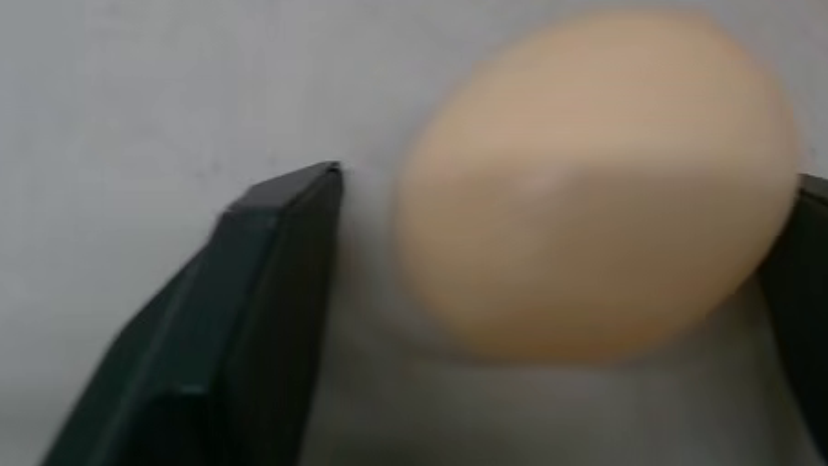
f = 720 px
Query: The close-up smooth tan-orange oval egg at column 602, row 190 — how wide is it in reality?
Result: Just about 1.8 in.
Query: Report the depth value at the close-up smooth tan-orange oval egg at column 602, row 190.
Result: It's 2.9 in away.
